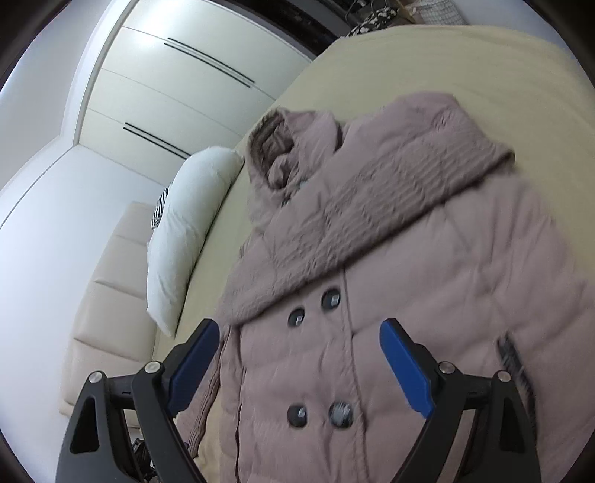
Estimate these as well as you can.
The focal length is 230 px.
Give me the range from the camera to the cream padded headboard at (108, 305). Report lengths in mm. 1027 millimetres
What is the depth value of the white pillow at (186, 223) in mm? 852 millimetres
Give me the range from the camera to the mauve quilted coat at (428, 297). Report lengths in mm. 138 millimetres
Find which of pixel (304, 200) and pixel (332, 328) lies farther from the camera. pixel (304, 200)
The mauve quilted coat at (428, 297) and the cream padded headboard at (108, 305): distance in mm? 1594 millimetres
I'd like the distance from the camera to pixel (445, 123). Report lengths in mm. 159 millimetres
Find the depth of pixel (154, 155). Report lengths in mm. 1816 millimetres
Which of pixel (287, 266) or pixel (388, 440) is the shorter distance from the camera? pixel (388, 440)
